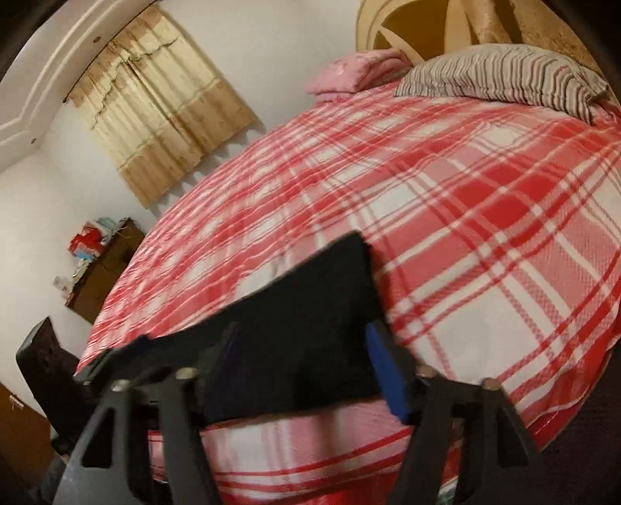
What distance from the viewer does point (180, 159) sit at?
6.583 ft

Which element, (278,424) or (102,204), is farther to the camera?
(102,204)

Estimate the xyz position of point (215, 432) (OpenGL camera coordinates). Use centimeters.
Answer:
(-7.5, -14.3, -15.6)

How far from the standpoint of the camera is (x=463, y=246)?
0.122 m

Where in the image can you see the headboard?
[408,30]

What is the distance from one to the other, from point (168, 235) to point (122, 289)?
300 millimetres

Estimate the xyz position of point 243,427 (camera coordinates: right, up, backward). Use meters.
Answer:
(-0.043, -0.116, -0.139)

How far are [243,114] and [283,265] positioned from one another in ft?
7.293

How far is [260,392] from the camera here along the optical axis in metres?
0.142

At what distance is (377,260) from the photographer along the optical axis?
0.170 metres

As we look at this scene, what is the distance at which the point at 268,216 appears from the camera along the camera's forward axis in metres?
0.413

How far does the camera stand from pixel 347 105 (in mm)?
745

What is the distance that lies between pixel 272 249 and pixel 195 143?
2.215 metres

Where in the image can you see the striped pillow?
(504, 74)

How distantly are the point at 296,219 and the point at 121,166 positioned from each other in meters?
2.706

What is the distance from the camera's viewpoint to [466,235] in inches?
4.94

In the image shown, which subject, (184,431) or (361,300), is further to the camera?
(361,300)

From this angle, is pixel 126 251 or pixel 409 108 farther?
pixel 126 251

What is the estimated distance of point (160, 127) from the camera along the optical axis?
173.7cm

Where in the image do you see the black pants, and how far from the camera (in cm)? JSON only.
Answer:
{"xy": [310, 333], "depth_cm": 15.1}
